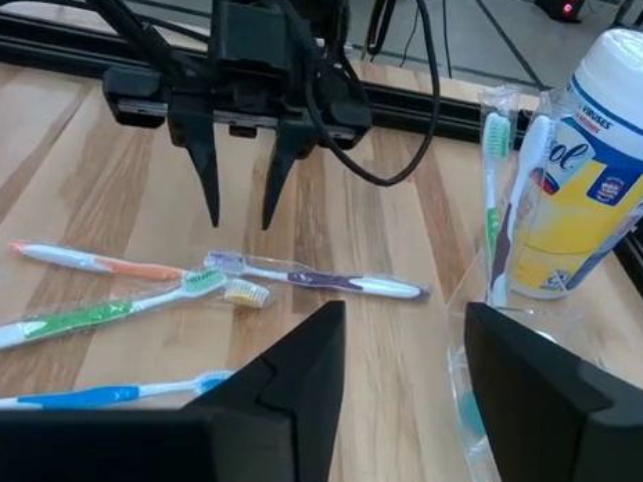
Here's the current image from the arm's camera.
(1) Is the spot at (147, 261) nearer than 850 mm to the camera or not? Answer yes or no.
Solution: yes
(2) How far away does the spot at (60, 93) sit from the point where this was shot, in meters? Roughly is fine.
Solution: 0.48 m
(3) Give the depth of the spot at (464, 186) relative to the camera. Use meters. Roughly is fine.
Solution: 0.51 m
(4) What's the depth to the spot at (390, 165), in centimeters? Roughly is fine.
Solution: 51 cm
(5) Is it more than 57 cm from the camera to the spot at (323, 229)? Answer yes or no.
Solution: no
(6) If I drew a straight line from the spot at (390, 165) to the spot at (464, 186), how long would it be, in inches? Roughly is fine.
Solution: 4 in
